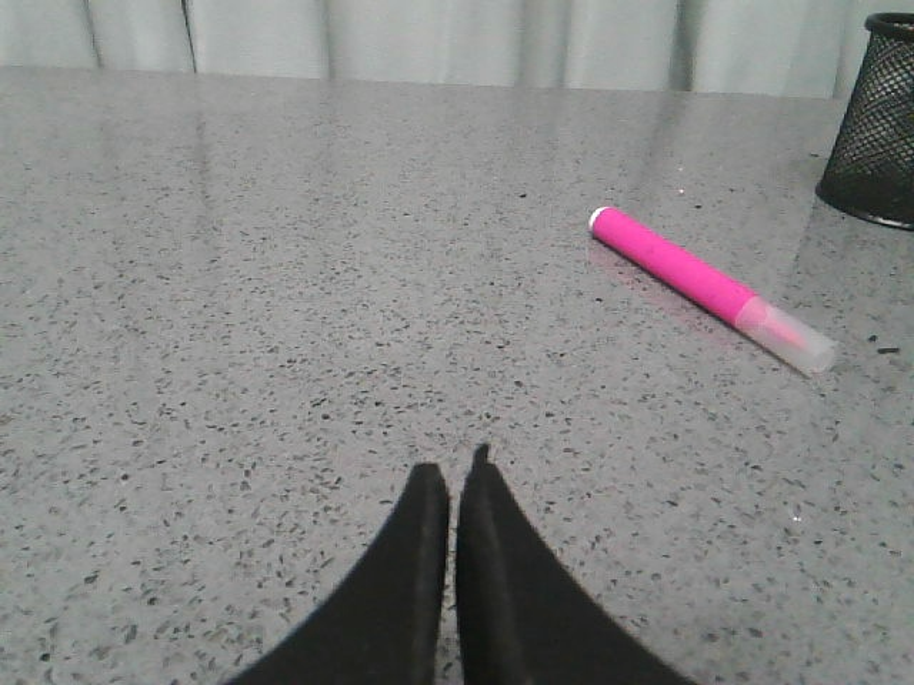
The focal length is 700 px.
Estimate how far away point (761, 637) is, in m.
0.17
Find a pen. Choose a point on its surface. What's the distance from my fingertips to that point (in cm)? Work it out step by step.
Where the fingertips would meet: at (455, 514), depth ≈ 11.6 cm
Pen: at (729, 298), depth ≈ 28.1 cm
Ahead = object depth - fingertip depth = 28.1 - 11.6 = 16.5 cm
Right of the fingertips ≈ 10.8 cm
Down from the fingertips ≈ -3.9 cm
Total distance = sqrt(ahead^2 + right^2 + down^2) = sqrt(16.5^2 + 10.8^2 + (-3.9)^2) = 20.1 cm
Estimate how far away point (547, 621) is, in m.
0.07
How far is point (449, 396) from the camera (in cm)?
23.6
